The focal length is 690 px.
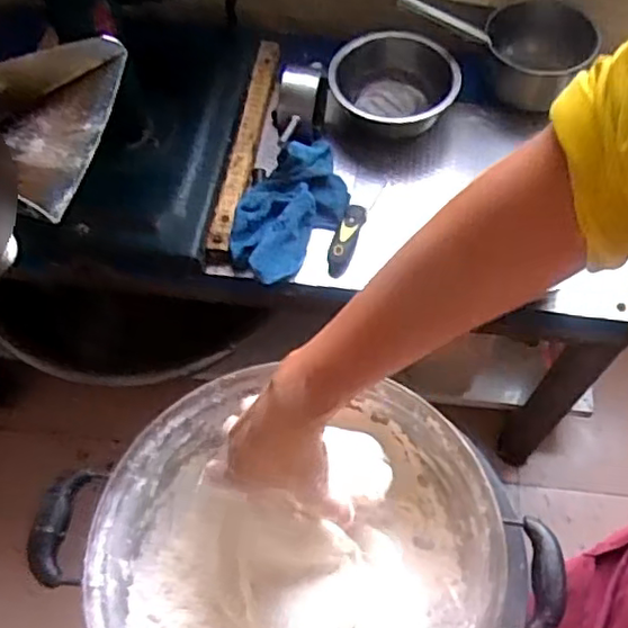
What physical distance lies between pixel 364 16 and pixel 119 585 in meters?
1.007

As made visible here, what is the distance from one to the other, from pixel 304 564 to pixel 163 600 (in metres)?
0.111

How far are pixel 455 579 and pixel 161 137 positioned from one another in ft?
2.425

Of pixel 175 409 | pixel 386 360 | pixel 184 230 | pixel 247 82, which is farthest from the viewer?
pixel 247 82

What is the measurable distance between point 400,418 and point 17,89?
383 mm

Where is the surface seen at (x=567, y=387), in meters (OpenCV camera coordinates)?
(0.462, 0.135, 1.210)

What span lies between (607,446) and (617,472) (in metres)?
0.052

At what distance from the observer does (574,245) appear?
0.306 m

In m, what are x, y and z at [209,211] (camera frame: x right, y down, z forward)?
(-0.133, -0.132, 0.913)

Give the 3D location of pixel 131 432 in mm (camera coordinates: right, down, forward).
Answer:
(-349, 231, 1335)

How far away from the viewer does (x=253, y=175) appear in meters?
0.955

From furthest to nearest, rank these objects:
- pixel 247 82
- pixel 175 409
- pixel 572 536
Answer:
1. pixel 572 536
2. pixel 247 82
3. pixel 175 409

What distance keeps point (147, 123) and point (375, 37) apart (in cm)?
35.1

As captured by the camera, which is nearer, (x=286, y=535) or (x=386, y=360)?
(x=386, y=360)

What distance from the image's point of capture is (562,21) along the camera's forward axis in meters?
1.028

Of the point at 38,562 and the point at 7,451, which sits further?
the point at 7,451

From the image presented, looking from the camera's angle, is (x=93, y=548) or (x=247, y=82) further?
(x=247, y=82)

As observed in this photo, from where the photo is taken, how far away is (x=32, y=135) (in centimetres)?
54.6

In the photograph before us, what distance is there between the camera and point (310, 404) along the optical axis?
0.373 m

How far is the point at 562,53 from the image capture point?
3.490ft

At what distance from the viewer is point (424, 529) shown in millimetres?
523

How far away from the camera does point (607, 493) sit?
1239 millimetres

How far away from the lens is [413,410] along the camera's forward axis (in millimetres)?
510
